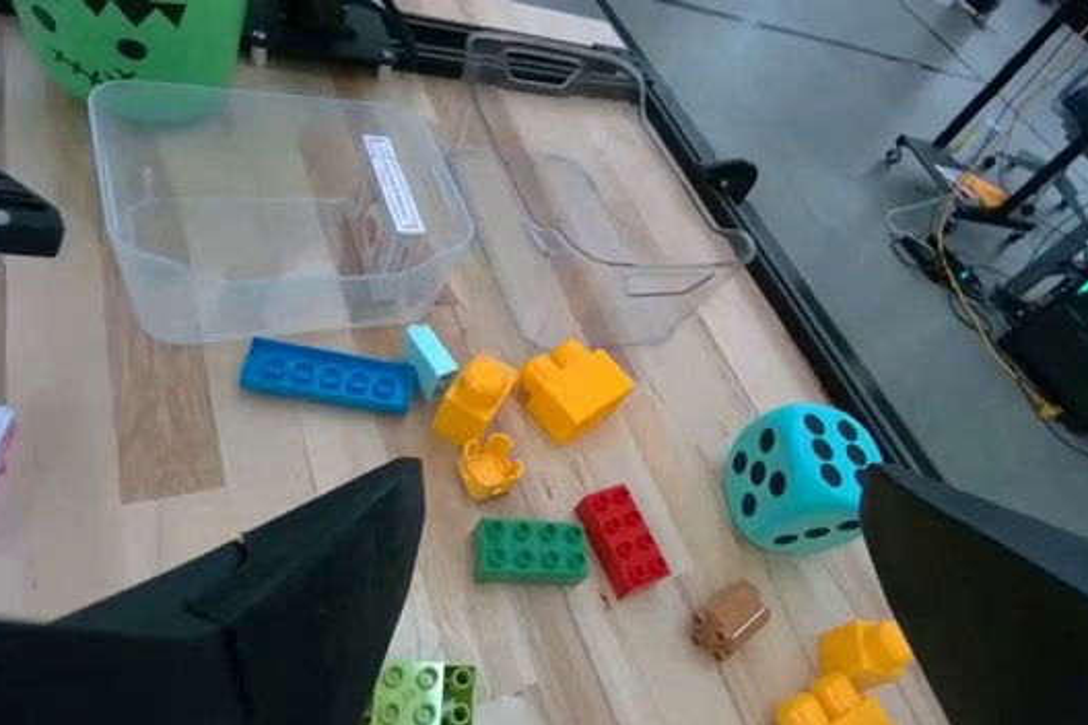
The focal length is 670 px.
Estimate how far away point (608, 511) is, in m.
0.422
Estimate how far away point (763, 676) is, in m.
0.421
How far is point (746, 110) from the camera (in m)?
3.310
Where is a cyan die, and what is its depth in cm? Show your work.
Position in the image: (800, 454)
Opposite edges: (777, 550), (818, 406)
Span in the image = √((818 - 777)² + (550 - 406)²) = 150 px
Actual span ≈ 10.4 cm
Distance from the camera = focal length × actual span / span in the image = 670 × 10.4 / 150 = 46.5 cm
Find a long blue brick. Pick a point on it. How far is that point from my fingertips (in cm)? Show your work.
Where the fingertips would meet: pixel (647, 488), depth ≈ 10.9 cm
Long blue brick: pixel (301, 371), depth ≈ 40.4 cm
Forward = object depth - fingertip depth = 40.4 - 10.9 = 29.5 cm
Right of the fingertips ≈ -18.0 cm
Down from the fingertips ≈ -2.0 cm
Total distance = √(forward² + right² + down²) = √(29.5² + (-18.0)² + (-2.0)²) = 34.6 cm
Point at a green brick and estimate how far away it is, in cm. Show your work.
Position in the image: (526, 548)
Opposite edges: (474, 549), (583, 553)
Span in the image = √((583 - 474)² + (553 - 549)²) = 109 px
Actual span ≈ 6.4 cm
Distance from the camera = focal length × actual span / span in the image = 670 × 6.4 / 109 = 39.3 cm
